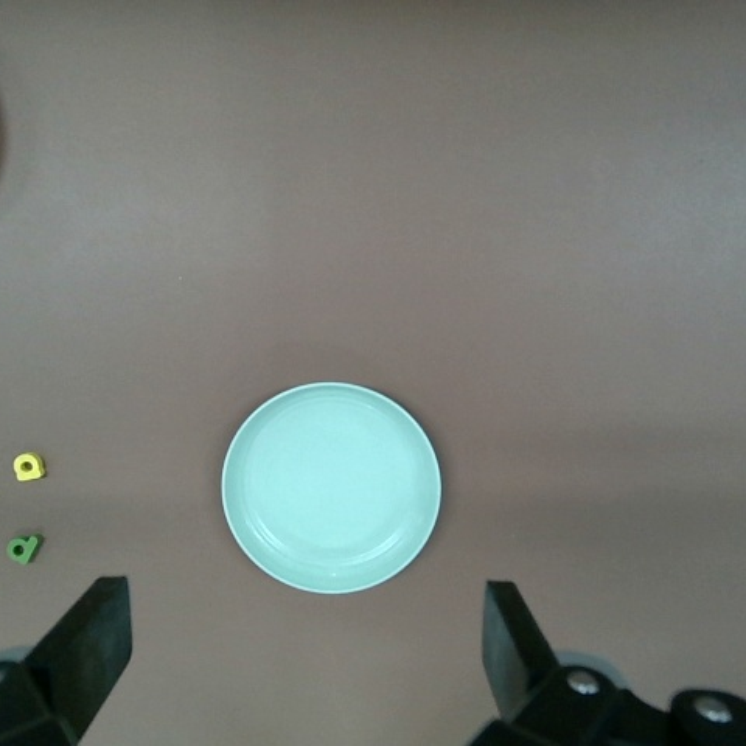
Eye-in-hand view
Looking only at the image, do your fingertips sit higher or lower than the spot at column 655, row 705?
The fingertips are higher in the image.
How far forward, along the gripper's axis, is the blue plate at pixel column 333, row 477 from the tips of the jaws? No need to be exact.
The blue plate at pixel column 333, row 477 is 39 centimeters ahead.
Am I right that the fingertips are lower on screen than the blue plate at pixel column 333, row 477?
Yes.
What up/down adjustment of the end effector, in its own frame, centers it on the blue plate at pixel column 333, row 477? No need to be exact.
Go 8 centimeters down.
